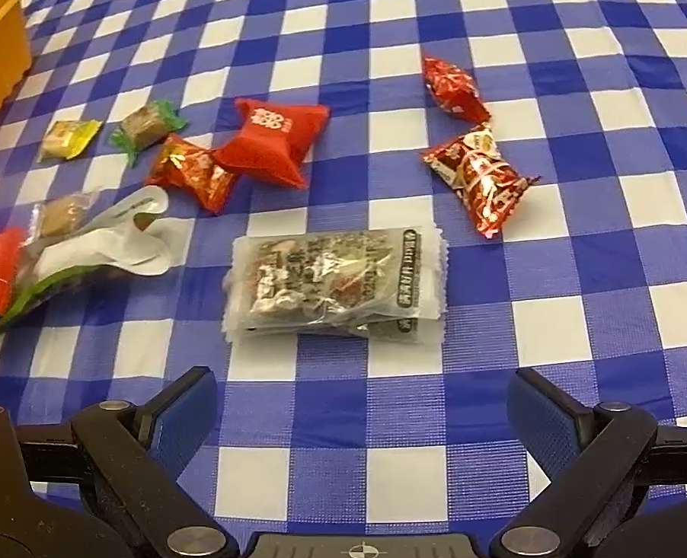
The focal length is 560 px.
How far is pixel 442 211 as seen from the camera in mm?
242

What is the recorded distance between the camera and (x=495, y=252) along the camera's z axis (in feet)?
0.746

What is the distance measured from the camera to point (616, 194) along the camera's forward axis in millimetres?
227

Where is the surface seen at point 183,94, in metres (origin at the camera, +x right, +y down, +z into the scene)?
(-0.097, -0.110, 0.320)

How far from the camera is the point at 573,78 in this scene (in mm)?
264

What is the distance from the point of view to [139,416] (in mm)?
94

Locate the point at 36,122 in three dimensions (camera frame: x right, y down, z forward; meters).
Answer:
(-0.216, -0.106, 0.348)

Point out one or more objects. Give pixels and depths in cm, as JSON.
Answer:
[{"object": "yellow sweet", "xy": [67, 139], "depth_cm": 31.3}, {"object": "red pillow pack", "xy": [273, 139], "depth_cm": 24.8}]

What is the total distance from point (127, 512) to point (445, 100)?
23.6 cm

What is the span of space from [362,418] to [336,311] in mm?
41

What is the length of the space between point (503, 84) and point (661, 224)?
0.358 feet

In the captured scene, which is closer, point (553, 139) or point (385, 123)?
point (553, 139)

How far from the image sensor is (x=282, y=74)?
12.15 inches

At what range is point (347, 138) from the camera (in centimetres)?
27.4

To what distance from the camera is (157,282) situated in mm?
255

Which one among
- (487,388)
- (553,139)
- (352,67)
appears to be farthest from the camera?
(352,67)

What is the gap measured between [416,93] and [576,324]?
0.477ft

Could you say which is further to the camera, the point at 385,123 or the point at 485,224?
the point at 385,123
